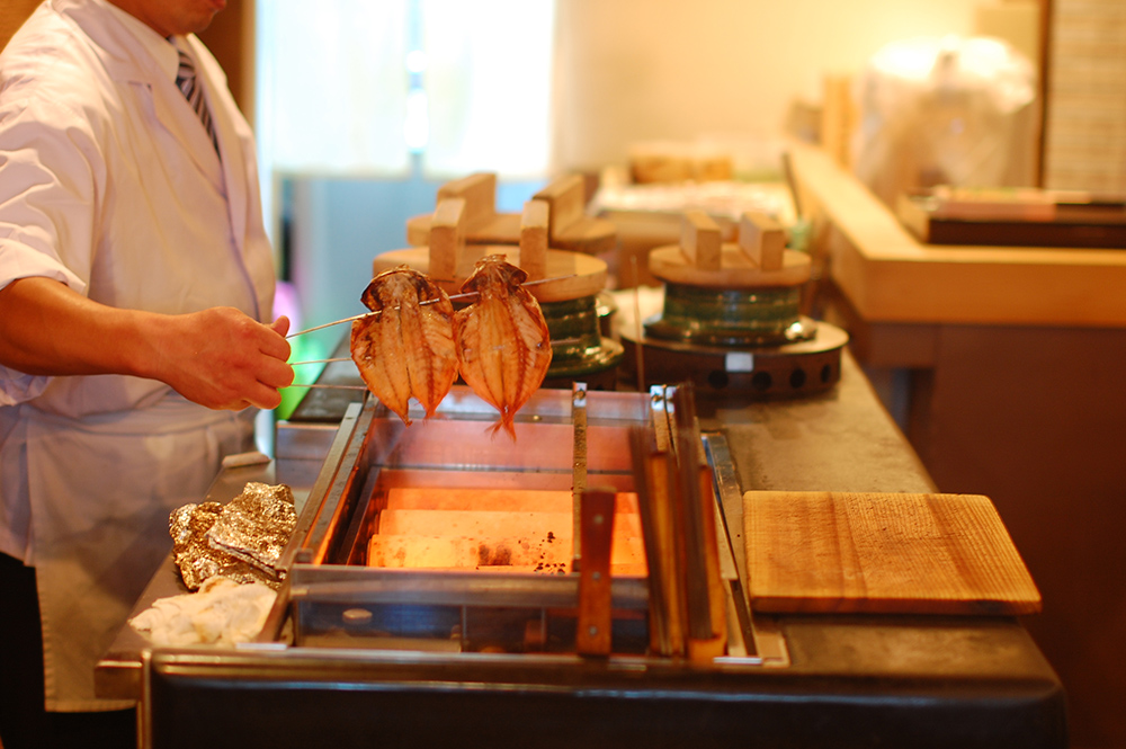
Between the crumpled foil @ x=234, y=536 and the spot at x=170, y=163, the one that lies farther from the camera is the spot at x=170, y=163.
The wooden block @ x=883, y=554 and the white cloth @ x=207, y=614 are 2 ft apart.
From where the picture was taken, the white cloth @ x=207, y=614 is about 5 ft away.
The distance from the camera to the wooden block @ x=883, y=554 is 5 ft.
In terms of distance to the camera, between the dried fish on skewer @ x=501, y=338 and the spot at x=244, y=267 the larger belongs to the spot at x=244, y=267.
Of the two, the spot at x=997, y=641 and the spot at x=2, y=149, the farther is the spot at x=2, y=149.
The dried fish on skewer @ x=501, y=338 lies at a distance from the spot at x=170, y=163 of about 2 ft.
